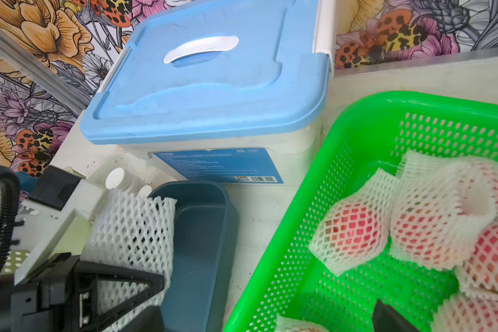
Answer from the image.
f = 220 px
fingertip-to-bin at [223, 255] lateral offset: left: 61 mm
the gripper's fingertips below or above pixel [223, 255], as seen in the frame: below
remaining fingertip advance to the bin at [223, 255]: 164 mm
